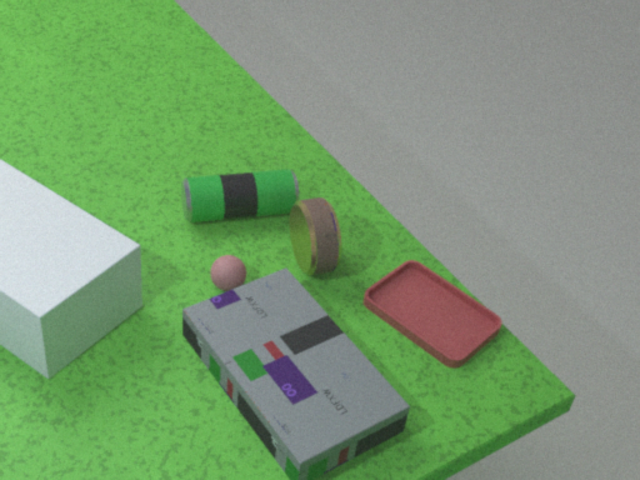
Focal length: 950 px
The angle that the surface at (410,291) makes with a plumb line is 90 deg.
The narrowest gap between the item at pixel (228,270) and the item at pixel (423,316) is 13 centimeters.
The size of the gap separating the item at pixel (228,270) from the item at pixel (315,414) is 2 centimeters.
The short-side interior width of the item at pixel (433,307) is 9 centimeters.
